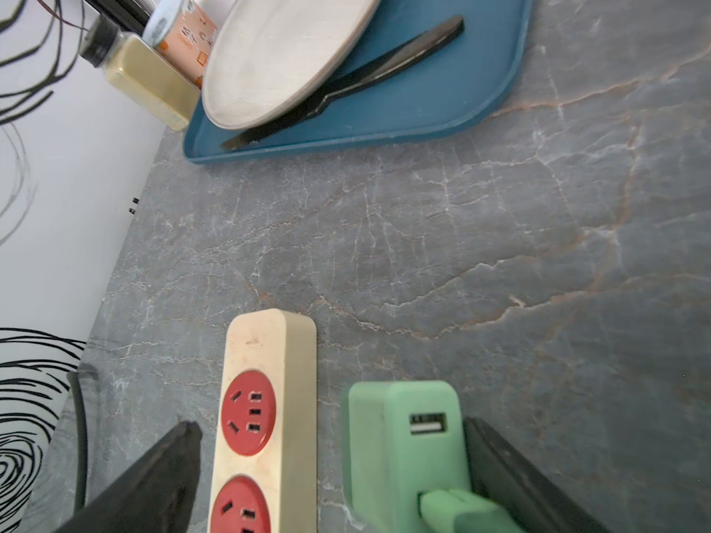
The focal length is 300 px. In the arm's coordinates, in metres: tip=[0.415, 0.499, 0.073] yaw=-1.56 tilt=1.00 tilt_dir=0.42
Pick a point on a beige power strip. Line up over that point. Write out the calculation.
Beige power strip: at (270, 345)
Where the gripper would land: (346, 434)
Gap right in the image ≈ -0.054 m
Gap up in the image ≈ 0.036 m
Image right, in the arm's axes = (cos(yaw), sin(yaw)) = (cos(-1.56), sin(-1.56)) = (0.011, -1.000)
Image up, in the arm's axes = (-sin(yaw), cos(yaw)) = (1.000, 0.011)
Move = gap right × image right + gap up × image up = -0.054 × (0.011, -1.000) + 0.036 × (1.000, 0.011) = (0.035, 0.054) m
New position = tip + move = (0.415, 0.499) + (0.035, 0.054) = (0.450, 0.553) m
Length of the move = √(0.035² + 0.054²) = 0.064 m
Already lined up (within 0.02 m)? 0.064 ≥ 0.02, so no
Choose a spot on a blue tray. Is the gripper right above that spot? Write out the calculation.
Blue tray: at (439, 98)
Where the gripper would land: (346, 434)
Gap right in the image ≈ 0.044 m
Gap up in the image ≈ 0.162 m
Image right, in the arm's axes = (cos(yaw), sin(yaw)) = (cos(-1.56), sin(-1.56)) = (0.011, -1.000)
Image up, in the arm's axes = (-sin(yaw), cos(yaw)) = (1.000, 0.011)
Move = gap right × image right + gap up × image up = 0.044 × (0.011, -1.000) + 0.162 × (1.000, 0.011) = (0.162, -0.042) m
New position = tip + move = (0.415, 0.499) + (0.162, -0.042) = (0.577, 0.457) m
Length of the move = √(0.162² + (-0.042)²) = 0.167 m
Lined up (within 0.02 m)? 0.167 ≥ 0.02, so no
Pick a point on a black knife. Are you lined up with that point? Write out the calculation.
Black knife: at (430, 41)
Where the gripper would land: (346, 434)
Gap right in the image ≈ 0.046 m
Gap up in the image ≈ 0.197 m
Image right, in the arm's axes = (cos(yaw), sin(yaw)) = (cos(-1.56), sin(-1.56)) = (0.011, -1.000)
Image up, in the arm's axes = (-sin(yaw), cos(yaw)) = (1.000, 0.011)
Move = gap right × image right + gap up × image up = 0.046 × (0.011, -1.000) + 0.197 × (1.000, 0.011) = (0.198, -0.044) m
New position = tip + move = (0.415, 0.499) + (0.198, -0.044) = (0.613, 0.455) m
Length of the move = √(0.198² + (-0.044)²) = 0.203 m
Lined up (within 0.02 m)? 0.203 ≥ 0.02, so no
